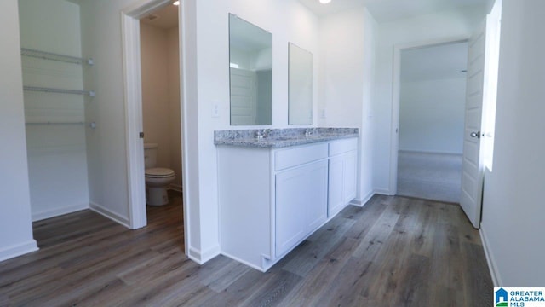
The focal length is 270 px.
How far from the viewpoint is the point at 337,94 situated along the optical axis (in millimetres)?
3545

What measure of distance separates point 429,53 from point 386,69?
2681mm

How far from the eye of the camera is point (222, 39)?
2.13 meters

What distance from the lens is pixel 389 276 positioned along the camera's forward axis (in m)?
1.85

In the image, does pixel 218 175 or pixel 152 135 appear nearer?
pixel 218 175

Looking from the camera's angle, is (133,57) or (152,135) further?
(152,135)

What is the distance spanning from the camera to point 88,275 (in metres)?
1.85

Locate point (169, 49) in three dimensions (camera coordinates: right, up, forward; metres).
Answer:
(-1.50, 1.51, 3.97)

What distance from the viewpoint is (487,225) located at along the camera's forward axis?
89.5 inches

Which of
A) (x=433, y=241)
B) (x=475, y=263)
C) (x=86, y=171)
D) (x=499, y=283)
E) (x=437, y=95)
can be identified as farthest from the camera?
(x=437, y=95)

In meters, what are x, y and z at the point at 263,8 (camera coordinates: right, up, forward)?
(-0.08, 1.36, 2.56)

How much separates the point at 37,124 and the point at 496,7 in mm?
4594

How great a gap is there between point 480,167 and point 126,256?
10.8 ft

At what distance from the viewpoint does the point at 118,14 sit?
2.52m

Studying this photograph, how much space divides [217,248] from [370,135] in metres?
2.65

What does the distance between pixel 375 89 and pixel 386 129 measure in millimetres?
593

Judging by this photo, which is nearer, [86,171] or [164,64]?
[86,171]

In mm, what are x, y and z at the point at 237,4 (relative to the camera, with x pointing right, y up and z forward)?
(-291, 1223, 2238)

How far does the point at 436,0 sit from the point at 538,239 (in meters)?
3.02

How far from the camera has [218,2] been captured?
207cm

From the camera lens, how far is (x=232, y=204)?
2066 mm

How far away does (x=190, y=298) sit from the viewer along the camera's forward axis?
1610 mm

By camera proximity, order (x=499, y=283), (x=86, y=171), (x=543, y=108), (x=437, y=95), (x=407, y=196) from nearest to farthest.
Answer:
(x=543, y=108) → (x=499, y=283) → (x=86, y=171) → (x=407, y=196) → (x=437, y=95)
